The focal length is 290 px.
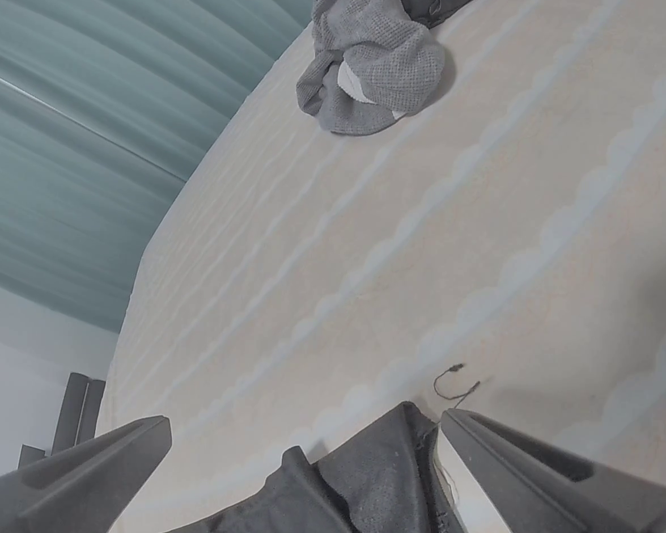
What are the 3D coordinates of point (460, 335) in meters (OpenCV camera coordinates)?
(0.066, 0.035, 0.144)

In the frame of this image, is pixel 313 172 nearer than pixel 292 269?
No

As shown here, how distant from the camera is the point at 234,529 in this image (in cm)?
17.3

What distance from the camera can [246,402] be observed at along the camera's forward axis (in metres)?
0.238

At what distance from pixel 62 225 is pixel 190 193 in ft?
3.933

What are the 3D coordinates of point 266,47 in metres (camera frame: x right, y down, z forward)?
(-0.276, -0.987, 1.109)

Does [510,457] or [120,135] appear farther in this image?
[120,135]

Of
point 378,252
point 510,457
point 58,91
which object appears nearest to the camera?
point 510,457

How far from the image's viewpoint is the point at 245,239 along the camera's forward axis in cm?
38.7

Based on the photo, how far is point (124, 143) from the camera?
3.923 feet

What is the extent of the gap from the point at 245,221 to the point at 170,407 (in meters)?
0.292

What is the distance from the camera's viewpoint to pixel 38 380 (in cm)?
142.8

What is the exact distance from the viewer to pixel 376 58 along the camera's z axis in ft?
0.753

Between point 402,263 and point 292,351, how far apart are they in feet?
0.360

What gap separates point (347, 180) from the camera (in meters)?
0.271

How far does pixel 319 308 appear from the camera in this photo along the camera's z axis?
0.226 m

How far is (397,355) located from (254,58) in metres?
1.435

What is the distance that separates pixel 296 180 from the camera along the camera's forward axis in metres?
0.350

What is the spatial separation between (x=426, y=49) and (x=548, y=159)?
5.62 inches

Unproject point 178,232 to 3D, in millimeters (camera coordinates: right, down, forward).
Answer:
(-467, -107, 809)

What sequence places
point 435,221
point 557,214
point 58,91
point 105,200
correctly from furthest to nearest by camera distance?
1. point 105,200
2. point 58,91
3. point 435,221
4. point 557,214

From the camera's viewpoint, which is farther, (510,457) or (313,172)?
(313,172)

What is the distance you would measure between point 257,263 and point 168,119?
131.7 centimetres
